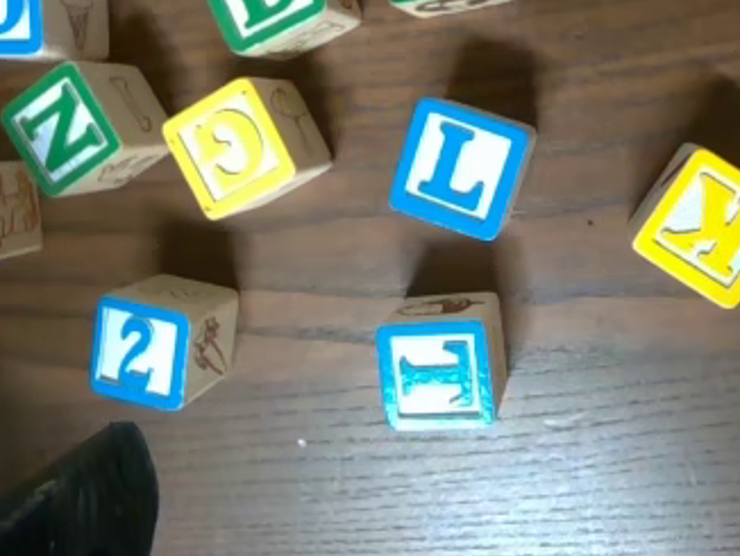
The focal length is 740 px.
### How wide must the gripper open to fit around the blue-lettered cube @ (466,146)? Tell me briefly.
The blue-lettered cube @ (466,146): about 3.2cm.

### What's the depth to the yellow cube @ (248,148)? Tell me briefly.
That's 19.8cm.

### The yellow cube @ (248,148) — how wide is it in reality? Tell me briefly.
The yellow cube @ (248,148): about 3.8cm.

